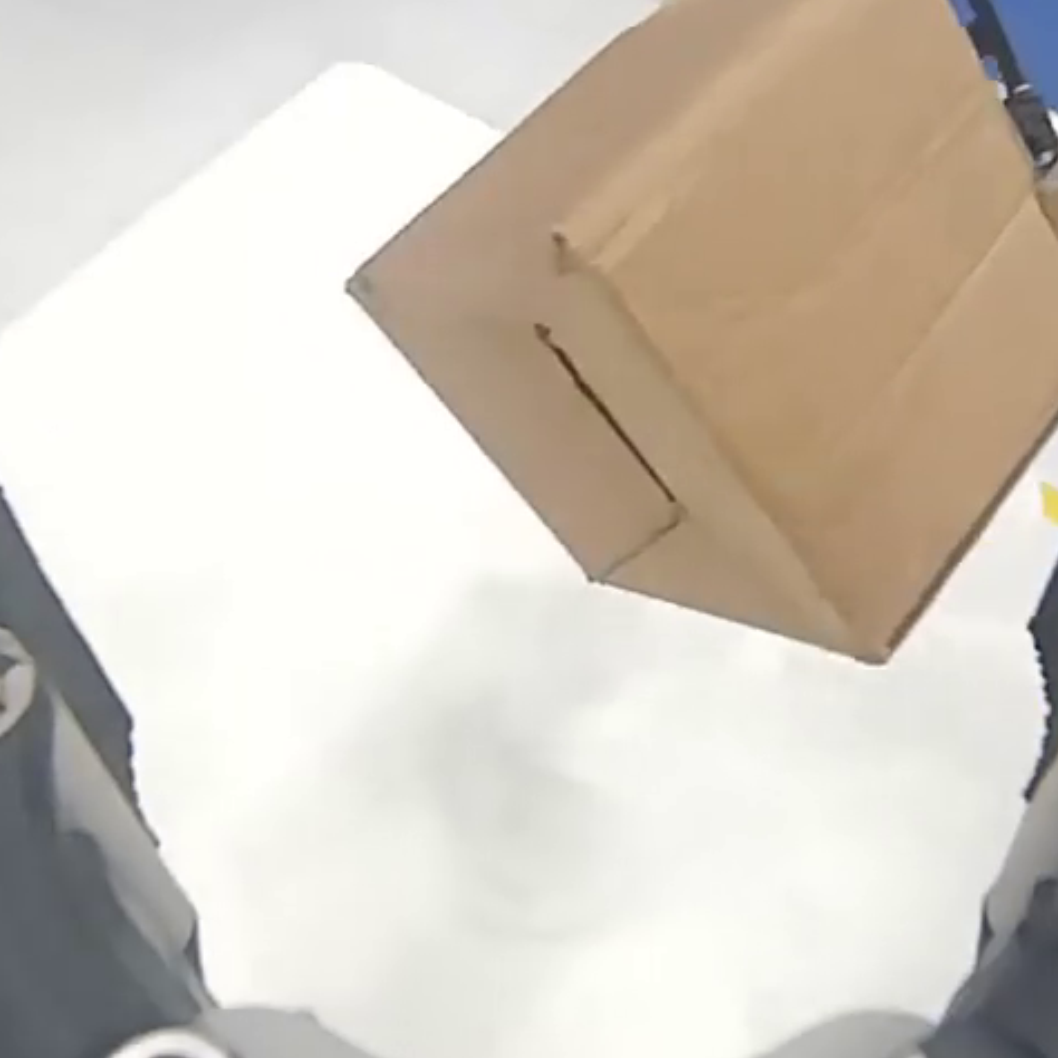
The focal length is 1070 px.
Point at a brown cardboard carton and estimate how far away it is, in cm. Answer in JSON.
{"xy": [764, 313], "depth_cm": 13.6}
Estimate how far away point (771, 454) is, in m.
0.14
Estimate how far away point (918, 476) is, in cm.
15.1
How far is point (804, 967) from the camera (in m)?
0.43
